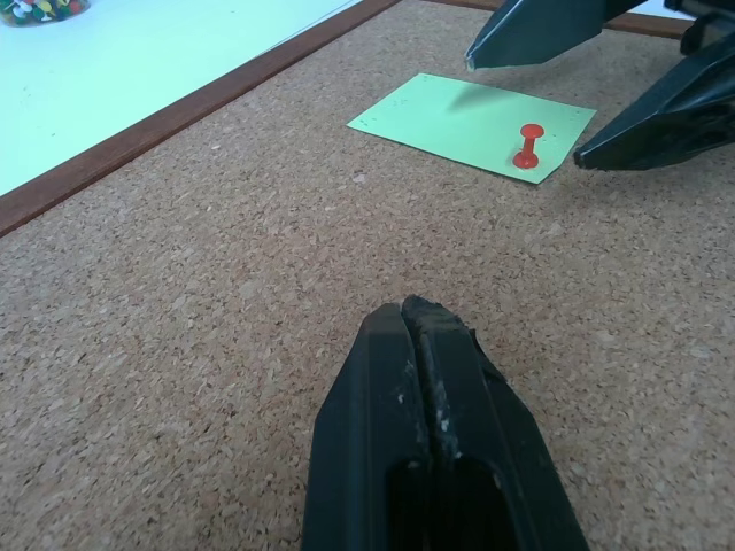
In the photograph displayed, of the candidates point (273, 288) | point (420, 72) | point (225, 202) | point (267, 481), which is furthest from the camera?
point (420, 72)

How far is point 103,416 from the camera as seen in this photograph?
0.098 meters

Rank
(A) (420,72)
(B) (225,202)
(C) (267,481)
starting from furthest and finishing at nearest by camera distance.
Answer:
(A) (420,72), (B) (225,202), (C) (267,481)

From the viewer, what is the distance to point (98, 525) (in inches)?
3.27

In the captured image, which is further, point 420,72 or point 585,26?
point 420,72

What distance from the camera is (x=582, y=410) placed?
0.092 m

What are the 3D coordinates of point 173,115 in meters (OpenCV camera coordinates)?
(-0.079, -0.067, 0.182)

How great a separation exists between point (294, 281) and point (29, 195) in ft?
0.341

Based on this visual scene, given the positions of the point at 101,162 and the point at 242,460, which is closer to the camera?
the point at 242,460

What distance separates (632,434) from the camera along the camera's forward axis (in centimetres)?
8.8

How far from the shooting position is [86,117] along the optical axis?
0.712 ft

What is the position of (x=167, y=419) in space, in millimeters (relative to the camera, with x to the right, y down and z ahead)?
(-43, 30, 96)

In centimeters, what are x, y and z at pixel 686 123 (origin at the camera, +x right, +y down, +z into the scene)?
(7.9, -3.9, 11.1)

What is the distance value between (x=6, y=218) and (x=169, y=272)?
6.6 cm

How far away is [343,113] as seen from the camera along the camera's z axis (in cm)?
17.9

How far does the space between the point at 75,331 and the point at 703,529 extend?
14.0 centimetres

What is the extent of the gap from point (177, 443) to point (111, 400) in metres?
0.021

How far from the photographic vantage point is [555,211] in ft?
0.435

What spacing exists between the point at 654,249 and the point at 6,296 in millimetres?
177

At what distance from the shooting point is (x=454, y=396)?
0.209ft

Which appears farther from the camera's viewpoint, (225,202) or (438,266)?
(225,202)

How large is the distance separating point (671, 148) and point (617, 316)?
0.162ft

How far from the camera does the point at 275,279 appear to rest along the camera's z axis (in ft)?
0.397
